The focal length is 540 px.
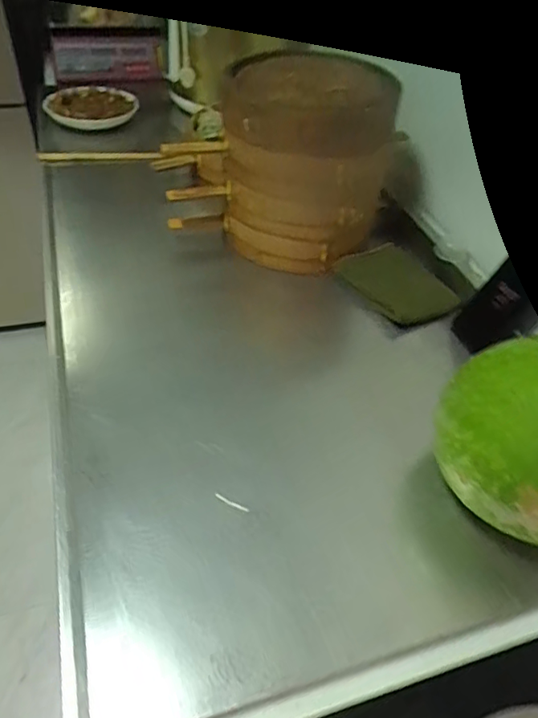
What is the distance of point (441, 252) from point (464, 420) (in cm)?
39.0

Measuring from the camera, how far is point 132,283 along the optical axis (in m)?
0.901

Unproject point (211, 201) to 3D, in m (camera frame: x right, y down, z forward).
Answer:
(-0.094, -0.256, 0.879)

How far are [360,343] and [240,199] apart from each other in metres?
0.289

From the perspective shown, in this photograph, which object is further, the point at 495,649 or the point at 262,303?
the point at 262,303

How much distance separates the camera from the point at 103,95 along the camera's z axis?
1257 mm

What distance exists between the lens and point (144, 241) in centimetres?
89.3

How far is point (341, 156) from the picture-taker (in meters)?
0.765

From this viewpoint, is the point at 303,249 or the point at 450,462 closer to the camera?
the point at 450,462

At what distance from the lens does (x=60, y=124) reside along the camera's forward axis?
1.184 meters

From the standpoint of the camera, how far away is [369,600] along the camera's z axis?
25.89 inches

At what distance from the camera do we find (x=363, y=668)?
46.9cm

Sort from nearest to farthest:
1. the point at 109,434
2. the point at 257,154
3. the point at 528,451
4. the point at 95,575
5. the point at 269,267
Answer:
the point at 528,451 → the point at 95,575 → the point at 109,434 → the point at 257,154 → the point at 269,267

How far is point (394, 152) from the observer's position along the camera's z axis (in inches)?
30.37

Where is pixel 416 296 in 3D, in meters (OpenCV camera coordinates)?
(0.218, -0.092, 0.797)

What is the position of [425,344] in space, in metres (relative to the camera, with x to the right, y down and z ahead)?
(0.232, -0.021, 0.796)

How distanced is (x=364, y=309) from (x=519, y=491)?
412 mm

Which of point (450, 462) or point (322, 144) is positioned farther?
point (322, 144)

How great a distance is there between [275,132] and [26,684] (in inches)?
46.67

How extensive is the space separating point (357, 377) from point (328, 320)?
0.103m

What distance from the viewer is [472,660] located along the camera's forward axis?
0.481 meters

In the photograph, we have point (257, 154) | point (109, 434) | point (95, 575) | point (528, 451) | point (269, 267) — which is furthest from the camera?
point (269, 267)

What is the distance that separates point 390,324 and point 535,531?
391mm
